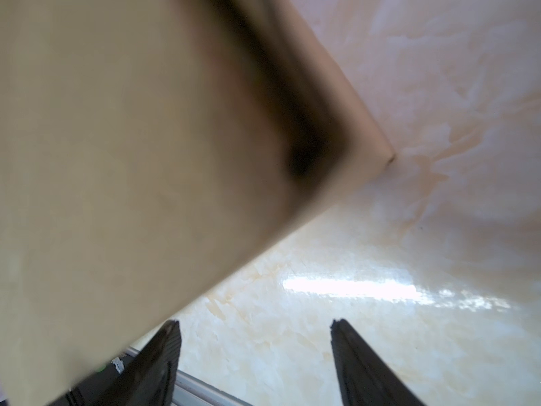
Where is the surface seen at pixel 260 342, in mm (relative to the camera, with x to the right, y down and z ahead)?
(-11, 123, 213)

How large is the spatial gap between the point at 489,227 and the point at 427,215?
2.7 cm

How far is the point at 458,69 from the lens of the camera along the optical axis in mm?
125

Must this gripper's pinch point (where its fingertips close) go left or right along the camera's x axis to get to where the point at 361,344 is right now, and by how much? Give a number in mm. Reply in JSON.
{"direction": "right", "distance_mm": 39}

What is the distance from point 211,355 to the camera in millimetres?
252

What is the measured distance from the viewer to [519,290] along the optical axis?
12.4cm

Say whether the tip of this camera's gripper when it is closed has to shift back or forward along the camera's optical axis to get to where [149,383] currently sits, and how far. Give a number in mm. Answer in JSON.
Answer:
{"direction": "back", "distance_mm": 28}

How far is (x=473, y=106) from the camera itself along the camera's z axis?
0.407 ft

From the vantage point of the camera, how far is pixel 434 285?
0.462 ft

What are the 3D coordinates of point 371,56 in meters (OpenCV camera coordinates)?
(0.061, -0.083, 0.143)

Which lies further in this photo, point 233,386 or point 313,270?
point 233,386

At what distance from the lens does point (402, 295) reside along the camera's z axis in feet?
0.49

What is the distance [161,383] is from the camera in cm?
7.6

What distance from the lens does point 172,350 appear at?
0.274 ft

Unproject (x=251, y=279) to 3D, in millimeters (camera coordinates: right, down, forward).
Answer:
(-19, 67, 210)

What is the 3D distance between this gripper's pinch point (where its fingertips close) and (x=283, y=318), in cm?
11.3

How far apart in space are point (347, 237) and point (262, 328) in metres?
0.12

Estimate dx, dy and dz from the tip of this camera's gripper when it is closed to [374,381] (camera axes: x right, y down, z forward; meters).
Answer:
(0.037, -0.004, -0.029)

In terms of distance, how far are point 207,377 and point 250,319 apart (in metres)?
0.11

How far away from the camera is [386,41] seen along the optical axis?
0.14 metres

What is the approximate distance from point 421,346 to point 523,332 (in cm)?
4.7

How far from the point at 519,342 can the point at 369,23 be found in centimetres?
18.2

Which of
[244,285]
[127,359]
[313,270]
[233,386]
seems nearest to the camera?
[313,270]

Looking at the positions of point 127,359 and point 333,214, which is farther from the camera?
point 127,359

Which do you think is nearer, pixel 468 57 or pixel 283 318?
pixel 468 57

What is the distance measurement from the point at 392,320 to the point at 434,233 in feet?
0.20

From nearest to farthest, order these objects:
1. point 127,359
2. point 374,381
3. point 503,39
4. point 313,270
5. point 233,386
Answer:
1. point 374,381
2. point 503,39
3. point 313,270
4. point 233,386
5. point 127,359
